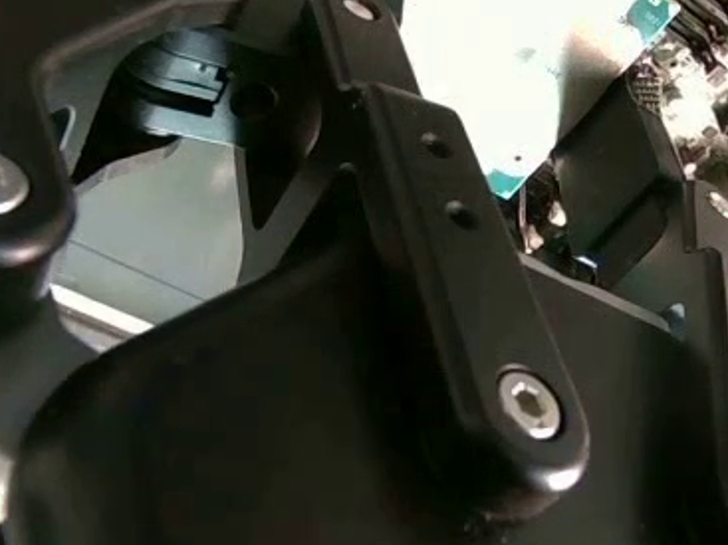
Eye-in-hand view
3D dist point column 86, row 129 to point column 582, row 492 = 7 cm
point column 681, row 302-to-point column 560, row 121 depth gap = 4 cm
point column 44, row 254 distance from viewpoint = 7 cm
